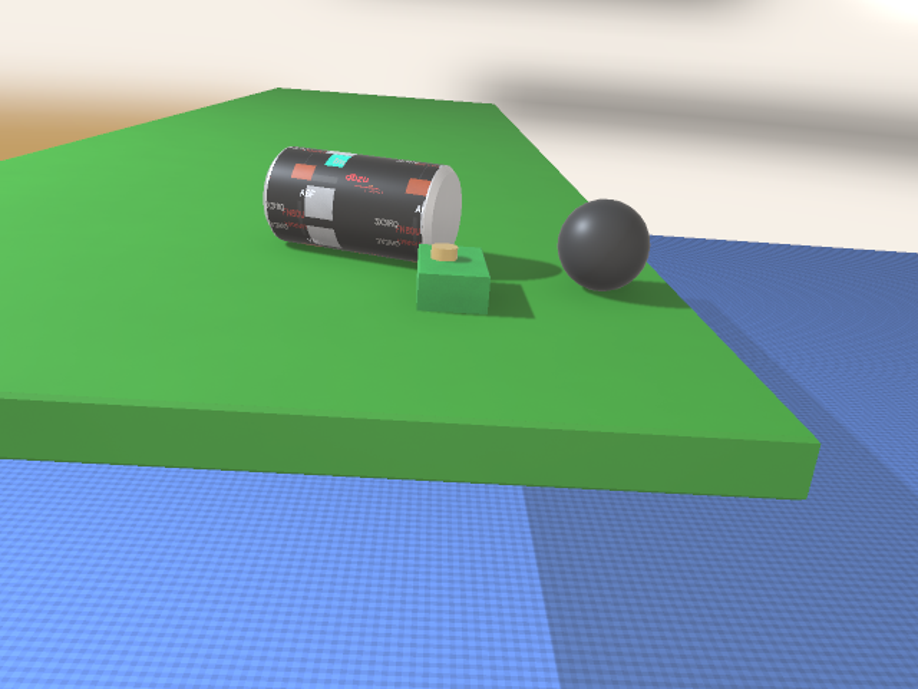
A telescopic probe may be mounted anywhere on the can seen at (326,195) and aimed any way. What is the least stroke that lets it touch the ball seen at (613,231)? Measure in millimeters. 76
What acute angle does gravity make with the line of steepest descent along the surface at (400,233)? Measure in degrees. 15
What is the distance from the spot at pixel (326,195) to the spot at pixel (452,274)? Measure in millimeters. 129
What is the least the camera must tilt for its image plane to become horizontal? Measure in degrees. 70
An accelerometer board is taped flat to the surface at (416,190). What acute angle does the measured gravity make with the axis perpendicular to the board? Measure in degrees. 53
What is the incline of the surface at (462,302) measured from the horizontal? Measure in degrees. 90
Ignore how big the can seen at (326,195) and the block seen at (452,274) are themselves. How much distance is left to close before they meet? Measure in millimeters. 8
